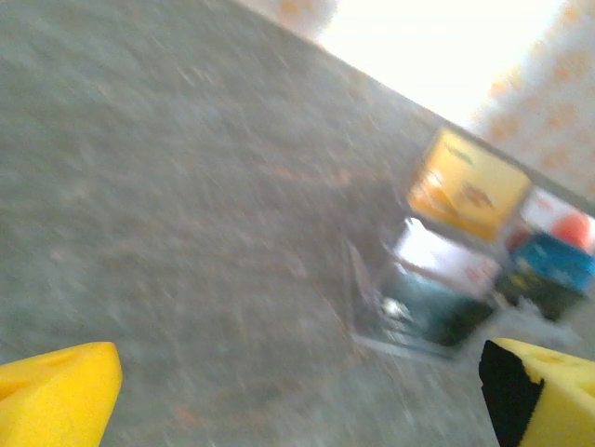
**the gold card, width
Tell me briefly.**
Maybe 5.8 centimeters.

